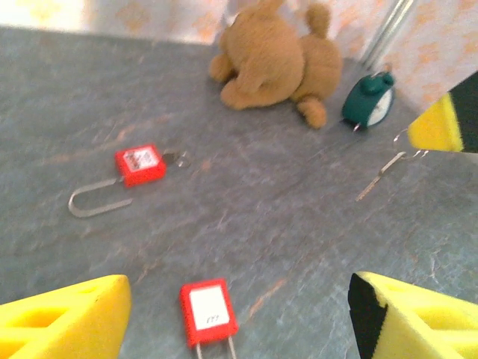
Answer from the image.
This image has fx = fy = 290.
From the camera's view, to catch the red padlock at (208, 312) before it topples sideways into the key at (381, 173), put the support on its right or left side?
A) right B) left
A
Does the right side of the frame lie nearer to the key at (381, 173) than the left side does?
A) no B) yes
B
